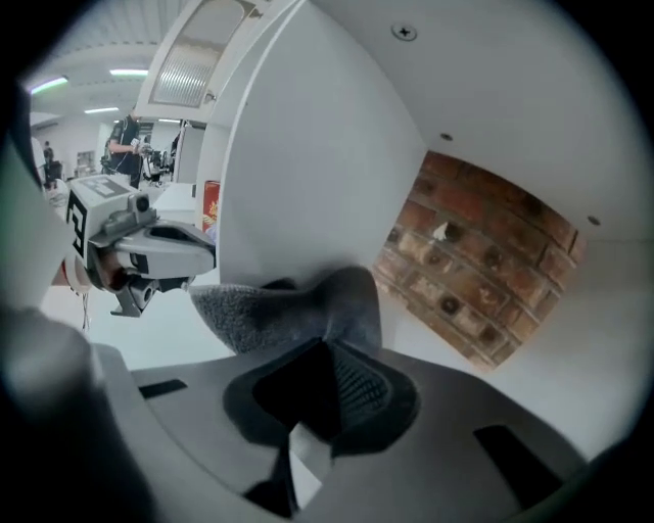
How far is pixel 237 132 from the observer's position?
54 mm

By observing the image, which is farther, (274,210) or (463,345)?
(463,345)

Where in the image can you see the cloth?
(290, 301)

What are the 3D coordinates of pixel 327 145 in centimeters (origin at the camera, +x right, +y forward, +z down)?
(-0.1, 8.8, -7.7)

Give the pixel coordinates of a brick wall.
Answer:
(480,271)

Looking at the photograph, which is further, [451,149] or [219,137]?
[219,137]

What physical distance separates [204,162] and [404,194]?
0.732 meters

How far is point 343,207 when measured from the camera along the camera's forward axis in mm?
132

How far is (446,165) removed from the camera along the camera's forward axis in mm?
213

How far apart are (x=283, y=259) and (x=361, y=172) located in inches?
3.94

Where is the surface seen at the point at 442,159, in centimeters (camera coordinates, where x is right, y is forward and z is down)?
(21.0, 21.4, -18.7)

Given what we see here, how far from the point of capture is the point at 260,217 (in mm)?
89

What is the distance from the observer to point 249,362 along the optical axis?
0.207 feet

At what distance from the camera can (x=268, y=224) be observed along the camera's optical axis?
9.6 centimetres

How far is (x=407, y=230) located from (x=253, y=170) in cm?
29.2

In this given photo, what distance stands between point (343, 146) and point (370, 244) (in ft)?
0.437

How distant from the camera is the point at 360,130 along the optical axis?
0.308 ft

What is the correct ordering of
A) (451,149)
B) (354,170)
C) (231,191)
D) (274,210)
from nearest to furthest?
(231,191), (274,210), (354,170), (451,149)

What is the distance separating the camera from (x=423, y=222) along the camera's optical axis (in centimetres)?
26.1
